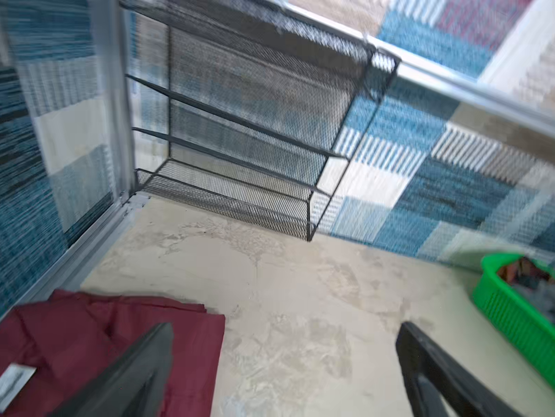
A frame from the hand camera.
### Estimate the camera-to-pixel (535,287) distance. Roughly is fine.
48 cm

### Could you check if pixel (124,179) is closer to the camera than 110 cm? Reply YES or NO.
YES

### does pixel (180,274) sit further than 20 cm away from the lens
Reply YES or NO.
YES

